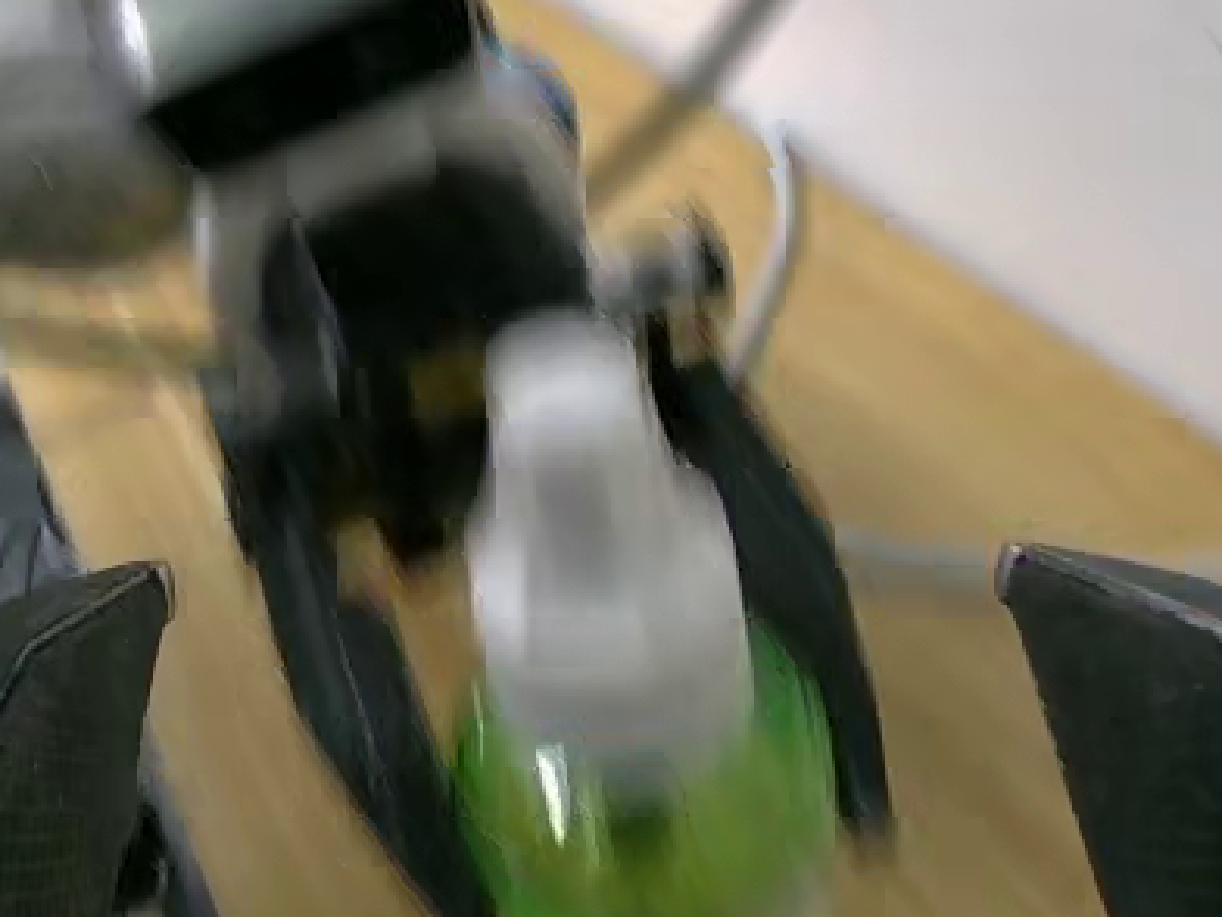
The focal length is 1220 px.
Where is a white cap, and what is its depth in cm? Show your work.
Pixel: (606, 594)
Edges: (473, 572), (728, 530)
Size in the image = sqrt((728 - 473)^2 + (572 - 530)^2) = 258 px
Actual size: about 2.6 cm
Distance from the camera = focal length * actual size / size in the image = 1220 * 2.6 / 258 = 12.3 cm
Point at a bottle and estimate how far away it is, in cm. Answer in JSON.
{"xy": [643, 765], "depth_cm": 12.3}
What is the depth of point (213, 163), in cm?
15.0
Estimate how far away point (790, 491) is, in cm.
16.2
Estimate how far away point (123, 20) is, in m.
0.12
